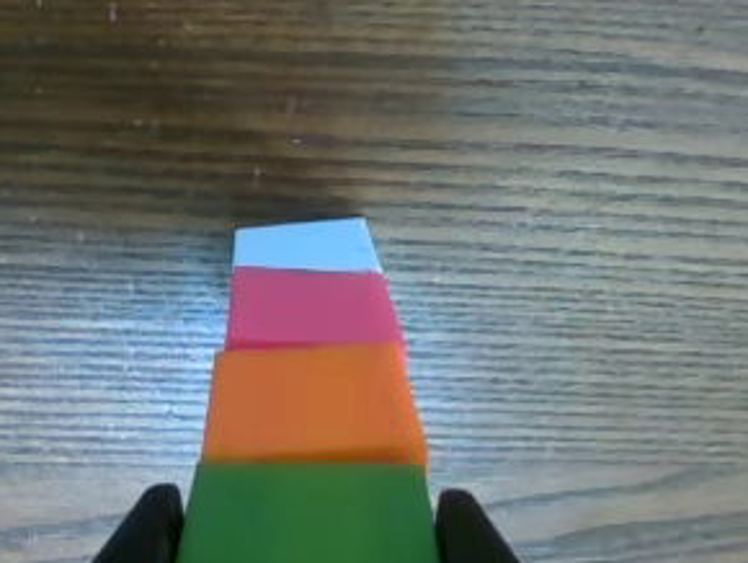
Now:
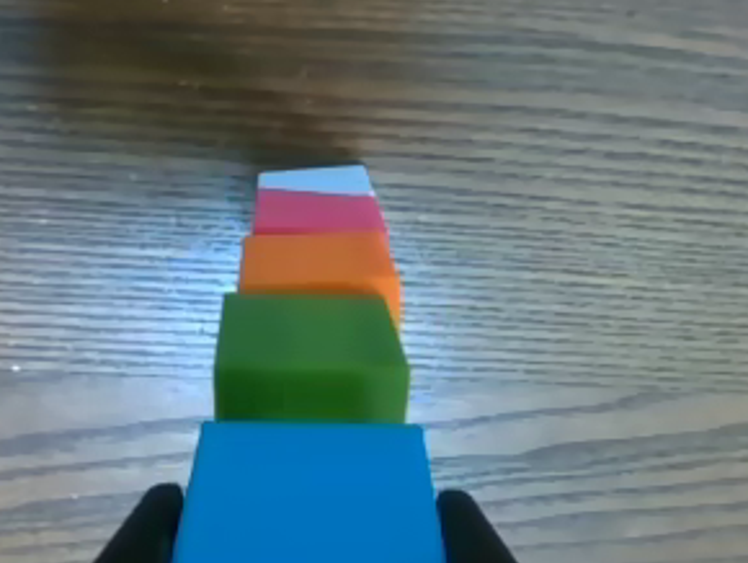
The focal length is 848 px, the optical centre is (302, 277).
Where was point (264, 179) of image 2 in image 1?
[242, 240]
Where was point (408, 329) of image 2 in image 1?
[420, 406]
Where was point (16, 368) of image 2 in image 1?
out of view
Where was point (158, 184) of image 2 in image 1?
[111, 245]
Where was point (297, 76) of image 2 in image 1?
[282, 111]
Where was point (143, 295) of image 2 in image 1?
[98, 374]
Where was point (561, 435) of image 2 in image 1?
[595, 518]
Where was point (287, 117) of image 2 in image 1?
[270, 162]
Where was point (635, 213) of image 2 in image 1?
[693, 268]
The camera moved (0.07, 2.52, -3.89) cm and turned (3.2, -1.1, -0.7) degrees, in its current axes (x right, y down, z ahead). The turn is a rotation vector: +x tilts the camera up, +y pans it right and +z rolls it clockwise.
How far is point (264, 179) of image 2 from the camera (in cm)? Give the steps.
Match in image 1: (242, 240)
Lens distortion: small
Without the rotation = (242, 240) rotated by (-3.2, 1.1, 0.7) degrees = (259, 287)
Shift in y = 287 − 179 = 108 px
Pixels from centre = 287 − 277 = 10 px
Depth = (focal length × move down − pixels from centre × move ahead) ÷ shift = (848 × 2.52 − 10 × (-3.89)) ÷ 108 = (2136.96 − (-38.9)) ÷ 108 = 2175.86 ÷ 108 = 20.1 cm
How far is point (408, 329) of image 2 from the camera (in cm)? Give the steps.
Match in image 1: (420, 406)
Lens distortion: small
Without the rotation = (420, 406) rotated by (-3.2, 1.1, 0.7) degrees = (436, 457)
Shift in y = 457 − 329 = 128 px
Pixels from centre = 457 − 277 = 180 px
Depth = (focal length × move down − pixels from centre × move ahead) ÷ shift = (848 × 2.52 − 180 × (-3.89)) ÷ 128 = (2136.96 − (-700.2)) ÷ 128 = 2837.16 ÷ 128 = 22.2 cm
